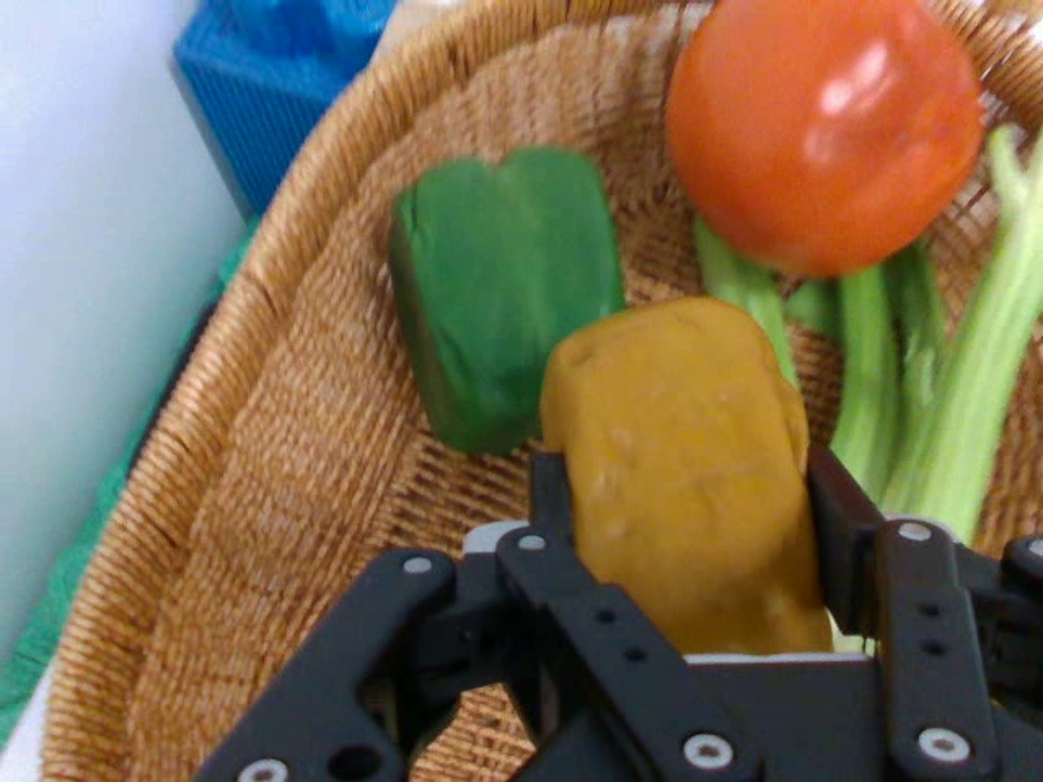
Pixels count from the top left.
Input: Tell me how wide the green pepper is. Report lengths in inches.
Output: 2.6 in wide.
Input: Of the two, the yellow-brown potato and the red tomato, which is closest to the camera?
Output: The yellow-brown potato is in front.
